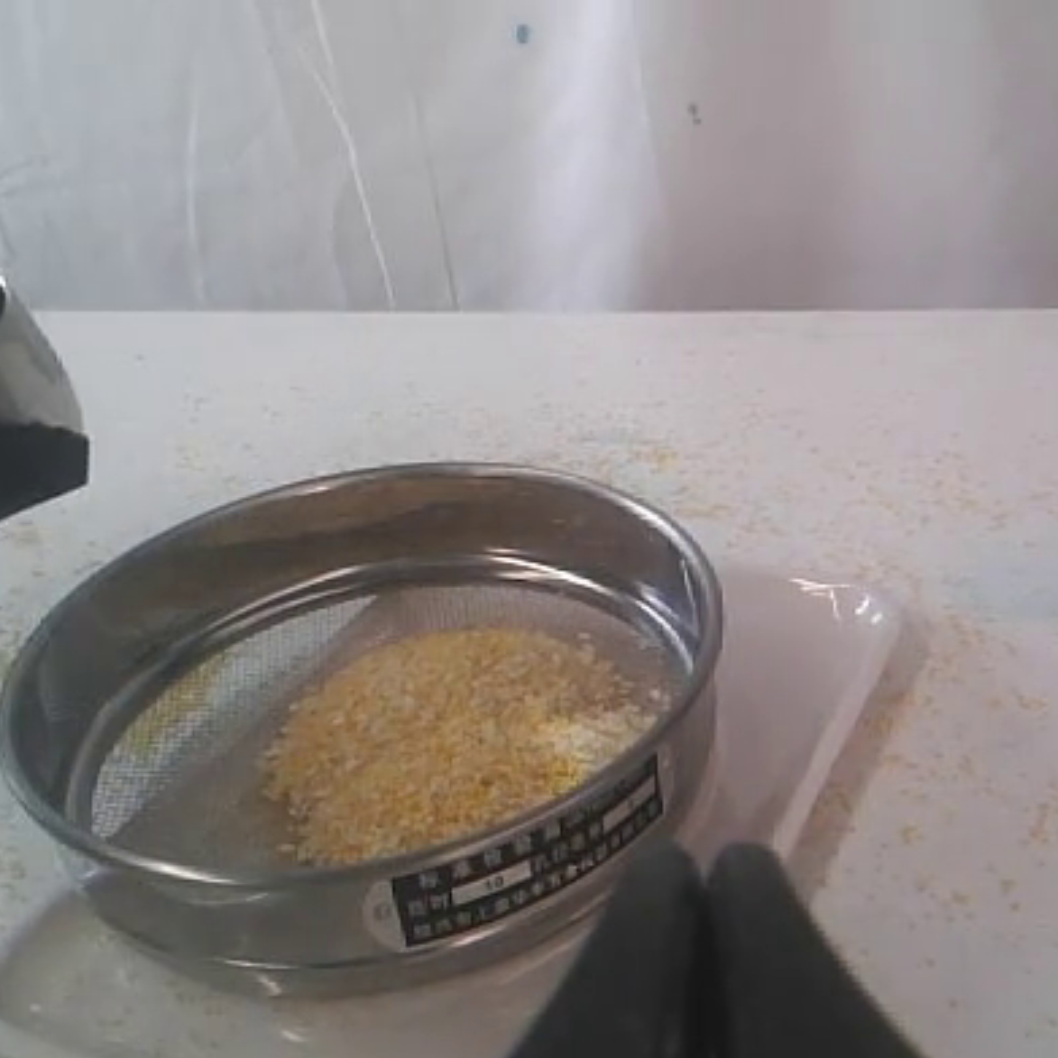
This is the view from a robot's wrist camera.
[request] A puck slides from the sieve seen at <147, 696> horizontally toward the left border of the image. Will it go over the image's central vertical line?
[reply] no
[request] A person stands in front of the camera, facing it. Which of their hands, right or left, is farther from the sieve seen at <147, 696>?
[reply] left
